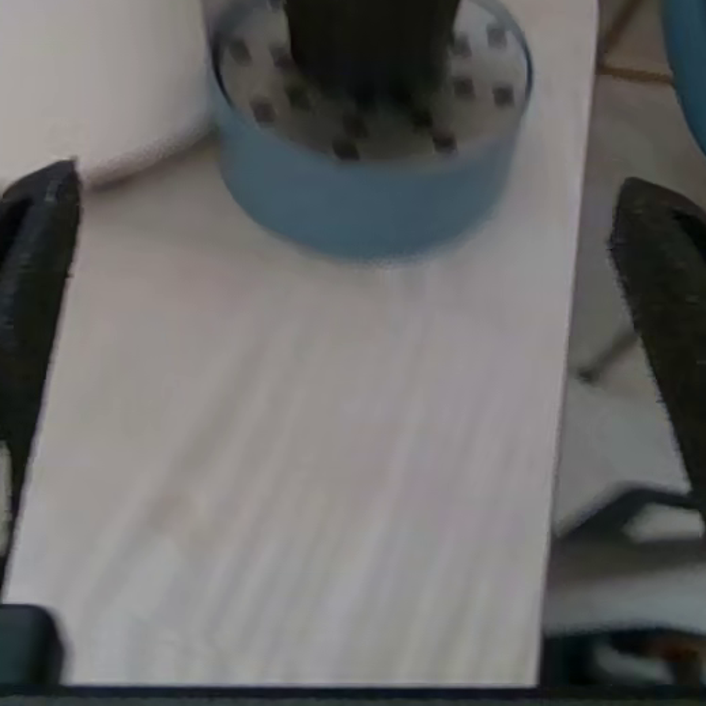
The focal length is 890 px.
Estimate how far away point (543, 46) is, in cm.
40.8
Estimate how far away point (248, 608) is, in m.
0.251
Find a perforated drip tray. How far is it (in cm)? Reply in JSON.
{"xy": [393, 129], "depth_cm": 30.8}
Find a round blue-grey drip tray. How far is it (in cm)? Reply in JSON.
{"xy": [369, 177], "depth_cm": 29.7}
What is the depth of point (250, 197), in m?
0.332
